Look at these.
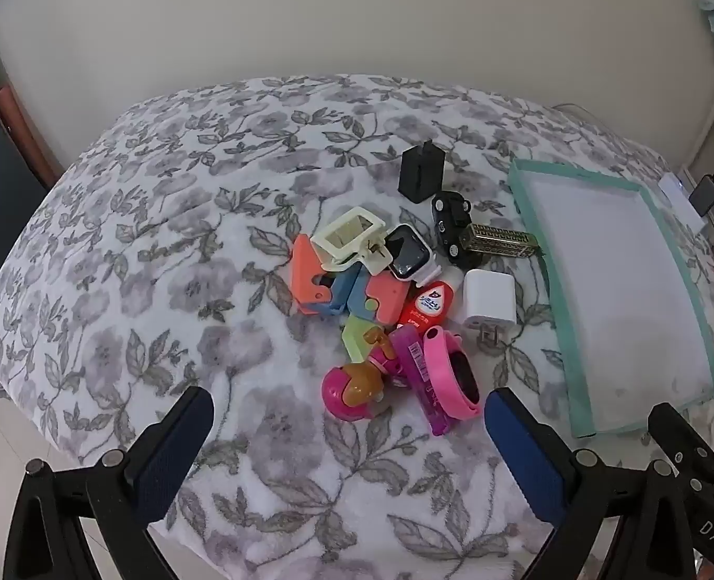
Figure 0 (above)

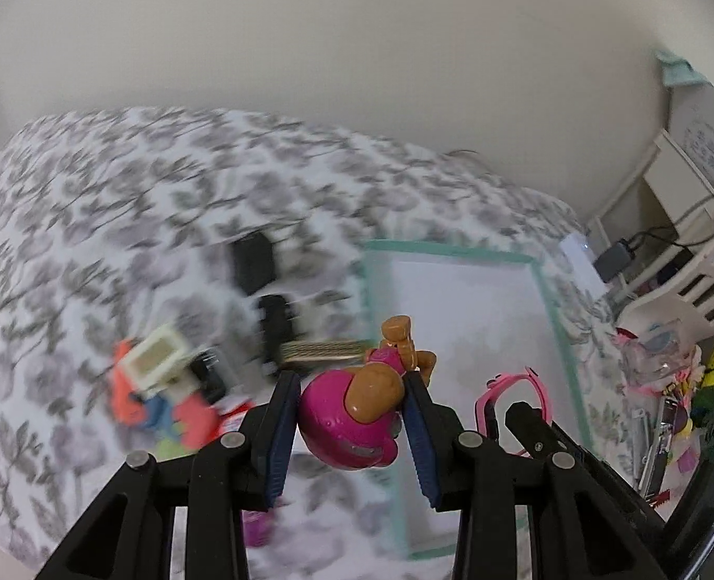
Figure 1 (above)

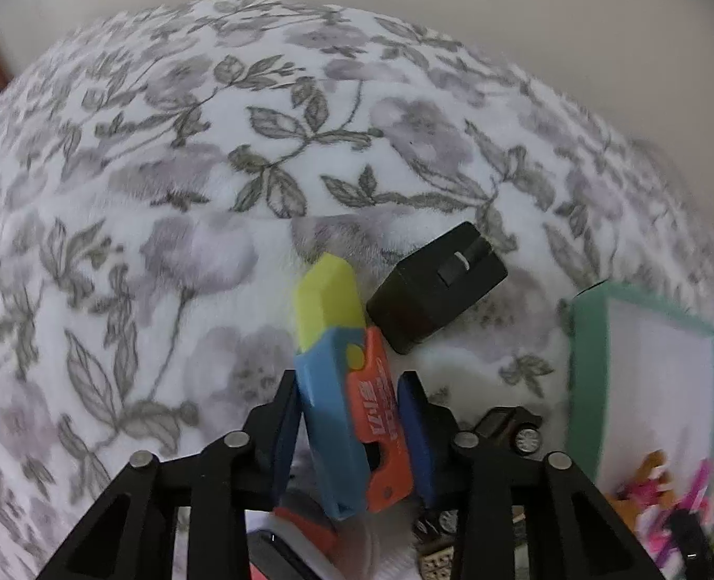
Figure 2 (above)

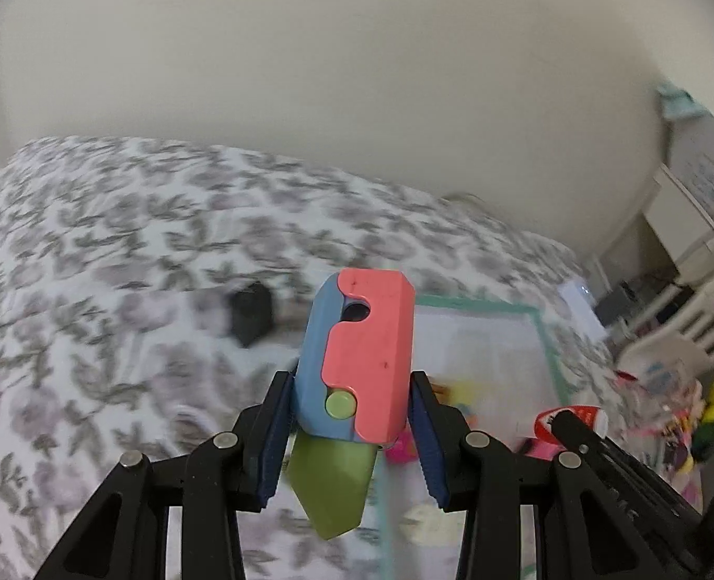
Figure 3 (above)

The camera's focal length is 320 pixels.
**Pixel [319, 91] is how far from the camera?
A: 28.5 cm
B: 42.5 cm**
B

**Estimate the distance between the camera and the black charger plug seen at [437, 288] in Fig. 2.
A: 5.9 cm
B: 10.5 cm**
B

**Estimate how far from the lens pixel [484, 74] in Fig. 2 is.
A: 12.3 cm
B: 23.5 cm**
B

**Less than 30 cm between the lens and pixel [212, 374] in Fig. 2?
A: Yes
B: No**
A

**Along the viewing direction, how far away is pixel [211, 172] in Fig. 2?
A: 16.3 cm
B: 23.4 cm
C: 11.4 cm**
A

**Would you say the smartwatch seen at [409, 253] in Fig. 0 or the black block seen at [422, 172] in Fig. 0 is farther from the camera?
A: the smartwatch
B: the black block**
B

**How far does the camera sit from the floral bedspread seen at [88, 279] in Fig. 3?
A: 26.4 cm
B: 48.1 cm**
A

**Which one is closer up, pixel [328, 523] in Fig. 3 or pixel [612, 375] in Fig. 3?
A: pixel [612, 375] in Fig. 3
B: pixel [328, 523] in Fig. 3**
B

